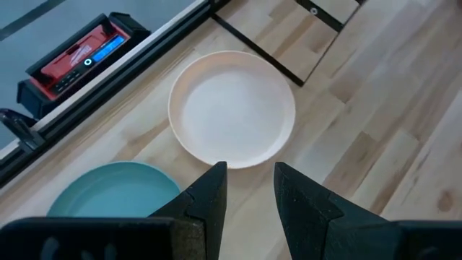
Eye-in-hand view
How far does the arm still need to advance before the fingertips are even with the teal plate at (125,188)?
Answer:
17.3 cm.
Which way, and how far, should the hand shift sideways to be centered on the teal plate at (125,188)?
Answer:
15.5 cm left, approximately.
